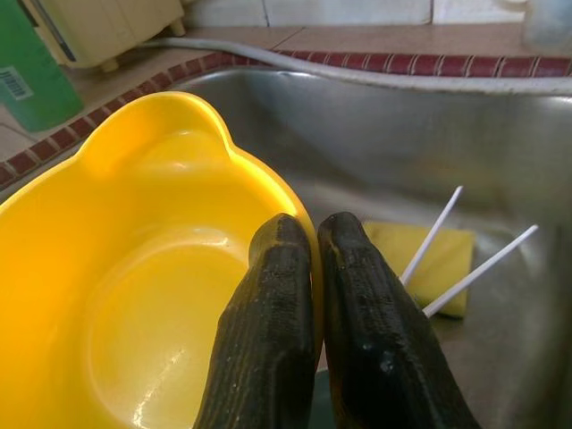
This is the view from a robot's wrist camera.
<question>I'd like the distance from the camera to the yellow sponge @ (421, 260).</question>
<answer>28.7 cm</answer>
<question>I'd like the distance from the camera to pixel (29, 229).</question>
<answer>13.2 cm</answer>
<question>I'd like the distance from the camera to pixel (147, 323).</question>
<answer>14.4 cm</answer>
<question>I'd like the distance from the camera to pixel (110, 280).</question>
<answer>15.3 cm</answer>
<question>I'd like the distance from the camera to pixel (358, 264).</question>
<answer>7.1 cm</answer>
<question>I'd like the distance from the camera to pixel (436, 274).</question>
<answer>27.6 cm</answer>
